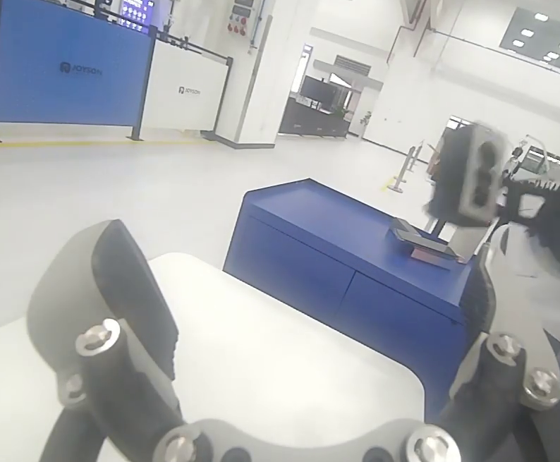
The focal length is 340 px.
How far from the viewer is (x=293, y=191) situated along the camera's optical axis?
1001 millimetres

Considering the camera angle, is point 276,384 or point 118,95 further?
point 118,95

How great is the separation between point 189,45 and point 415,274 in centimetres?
423.5

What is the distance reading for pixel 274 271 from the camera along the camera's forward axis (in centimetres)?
80.3

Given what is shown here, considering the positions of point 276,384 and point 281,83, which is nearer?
point 276,384

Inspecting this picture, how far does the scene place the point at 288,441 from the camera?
444mm

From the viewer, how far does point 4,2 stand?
237.5 cm

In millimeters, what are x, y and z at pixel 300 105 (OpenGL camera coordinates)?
(366, 2289, -6137)

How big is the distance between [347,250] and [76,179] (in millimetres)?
2460

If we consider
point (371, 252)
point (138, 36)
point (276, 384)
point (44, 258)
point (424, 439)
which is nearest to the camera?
point (424, 439)

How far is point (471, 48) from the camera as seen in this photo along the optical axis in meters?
5.811

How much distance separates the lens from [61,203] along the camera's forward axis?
2183 mm

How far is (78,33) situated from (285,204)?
121.89 inches

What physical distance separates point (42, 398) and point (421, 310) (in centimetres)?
62.6

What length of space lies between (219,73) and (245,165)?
1318mm

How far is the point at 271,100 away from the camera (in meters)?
4.837

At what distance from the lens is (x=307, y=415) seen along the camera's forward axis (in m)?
0.488

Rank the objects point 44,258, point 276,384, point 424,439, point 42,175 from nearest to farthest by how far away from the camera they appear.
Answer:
point 424,439 → point 276,384 → point 44,258 → point 42,175

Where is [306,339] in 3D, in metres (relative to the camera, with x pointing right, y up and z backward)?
(0.051, -0.207, -0.642)

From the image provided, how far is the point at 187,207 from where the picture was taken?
2687 mm

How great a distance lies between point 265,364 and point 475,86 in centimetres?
709.2

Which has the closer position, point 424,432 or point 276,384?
point 424,432

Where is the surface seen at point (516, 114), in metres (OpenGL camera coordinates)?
(4.302, 2.129, -5.657)
